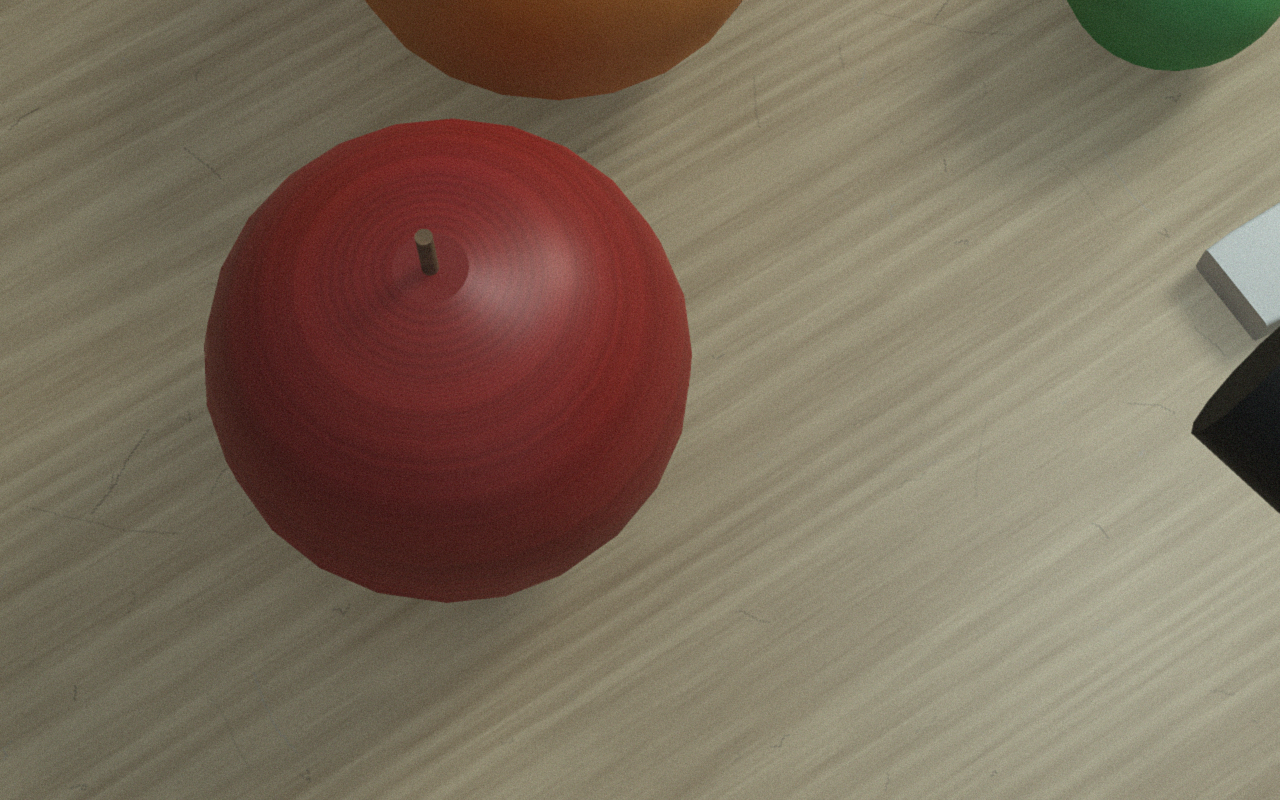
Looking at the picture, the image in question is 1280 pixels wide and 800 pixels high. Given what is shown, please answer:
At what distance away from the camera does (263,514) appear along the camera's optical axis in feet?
1.013

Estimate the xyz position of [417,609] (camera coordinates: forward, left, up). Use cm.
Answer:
(34.4, 3.8, -3.6)

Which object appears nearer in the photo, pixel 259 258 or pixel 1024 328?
pixel 259 258

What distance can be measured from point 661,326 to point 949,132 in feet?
0.324

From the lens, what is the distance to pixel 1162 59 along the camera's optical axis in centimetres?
36.1

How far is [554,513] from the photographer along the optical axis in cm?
29.7

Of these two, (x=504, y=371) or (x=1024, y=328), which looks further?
(x=1024, y=328)

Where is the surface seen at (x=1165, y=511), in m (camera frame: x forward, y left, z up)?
(0.351, -0.091, -0.019)

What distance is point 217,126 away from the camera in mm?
376

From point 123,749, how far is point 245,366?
0.079 m

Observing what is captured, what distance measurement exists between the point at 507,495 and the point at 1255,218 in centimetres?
15.4

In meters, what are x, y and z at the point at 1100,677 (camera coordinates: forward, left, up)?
(0.340, -0.077, -0.047)

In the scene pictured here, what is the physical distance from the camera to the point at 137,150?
37.5 cm

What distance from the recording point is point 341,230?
0.961ft

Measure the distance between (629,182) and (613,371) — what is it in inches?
3.38

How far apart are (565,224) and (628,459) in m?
0.036

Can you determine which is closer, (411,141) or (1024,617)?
(411,141)

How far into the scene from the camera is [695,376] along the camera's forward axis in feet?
1.178

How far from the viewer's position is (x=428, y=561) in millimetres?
298

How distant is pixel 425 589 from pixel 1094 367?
13.0 cm

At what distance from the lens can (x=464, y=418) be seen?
0.938ft
